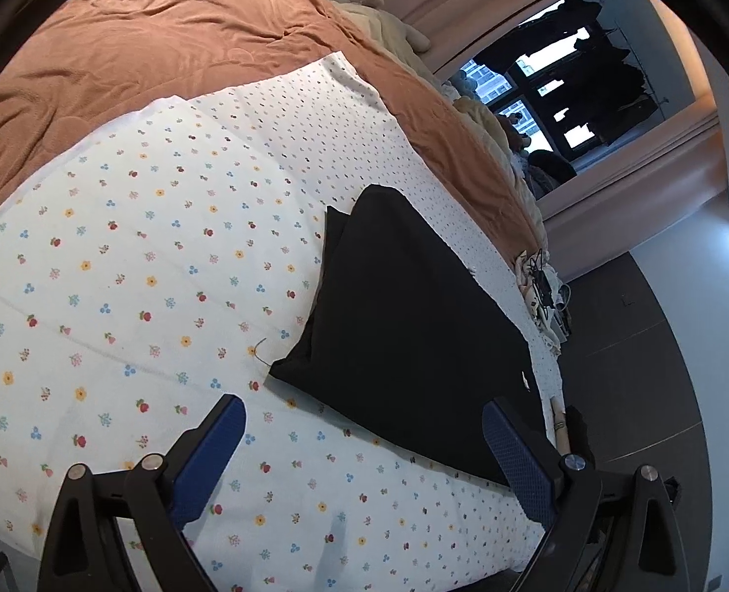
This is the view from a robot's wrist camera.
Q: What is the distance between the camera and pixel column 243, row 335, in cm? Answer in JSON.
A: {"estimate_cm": 20.5}
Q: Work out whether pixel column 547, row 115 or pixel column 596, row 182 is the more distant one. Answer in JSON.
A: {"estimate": "pixel column 547, row 115"}
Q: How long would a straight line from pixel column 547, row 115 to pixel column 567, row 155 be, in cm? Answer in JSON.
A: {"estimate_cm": 42.4}
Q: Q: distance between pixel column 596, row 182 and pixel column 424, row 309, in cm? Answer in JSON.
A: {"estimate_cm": 174.5}
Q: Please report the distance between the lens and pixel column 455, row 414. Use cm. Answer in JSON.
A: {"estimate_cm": 32.7}
